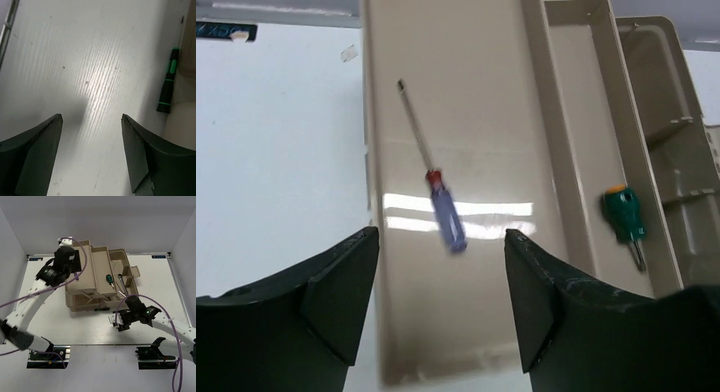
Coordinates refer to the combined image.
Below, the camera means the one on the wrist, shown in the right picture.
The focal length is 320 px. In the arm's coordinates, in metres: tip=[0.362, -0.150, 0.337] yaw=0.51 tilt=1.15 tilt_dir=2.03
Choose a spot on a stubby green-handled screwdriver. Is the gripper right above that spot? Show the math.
Stubby green-handled screwdriver: at (623, 214)
Going straight down, the gripper lands at: (429, 256)
Offset right in the picture ≈ 0.204 m
Offset up in the picture ≈ 0.049 m
Picture right, in the arm's axes = (cos(yaw), sin(yaw)) = (cos(0.51), sin(0.51)) = (0.873, 0.488)
Picture up, in the arm's axes = (-sin(yaw), cos(yaw)) = (-0.488, 0.873)
Move = offset right × picture right + offset up × picture up = 0.204 × (0.873, 0.488) + 0.049 × (-0.488, 0.873) = (0.154, 0.142) m
New position = tip + move = (0.362, -0.150) + (0.154, 0.142) = (0.516, -0.008) m
Distance to move = √(0.154² + 0.142²) = 0.209 m
Lined up (within 0.02 m)? 0.209 ≥ 0.02, so no
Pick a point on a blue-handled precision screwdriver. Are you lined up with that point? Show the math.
Blue-handled precision screwdriver: at (442, 208)
Going straight down, the gripper lands at: (429, 256)
Offset right in the picture ≈ 0.010 m
Offset up in the picture ≈ 0.038 m
Picture right, in the arm's axes = (cos(yaw), sin(yaw)) = (cos(0.51), sin(0.51)) = (0.873, 0.488)
Picture up, in the arm's axes = (-sin(yaw), cos(yaw)) = (-0.488, 0.873)
Move = offset right × picture right + offset up × picture up = 0.010 × (0.873, 0.488) + 0.038 × (-0.488, 0.873) = (-0.010, 0.038) m
New position = tip + move = (0.362, -0.150) + (-0.010, 0.038) = (0.352, -0.112) m
Distance to move = √((-0.010)² + 0.038²) = 0.039 m
Lined up (within 0.02 m)? 0.039 ≥ 0.02, so no
